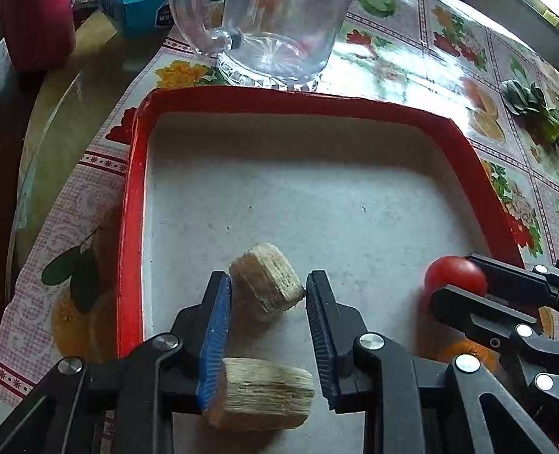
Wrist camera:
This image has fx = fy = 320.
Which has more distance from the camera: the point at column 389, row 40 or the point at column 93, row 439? the point at column 389, row 40
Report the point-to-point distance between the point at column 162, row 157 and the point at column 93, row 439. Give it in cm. 13.3 centimetres
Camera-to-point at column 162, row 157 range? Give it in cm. 15.4 centimetres
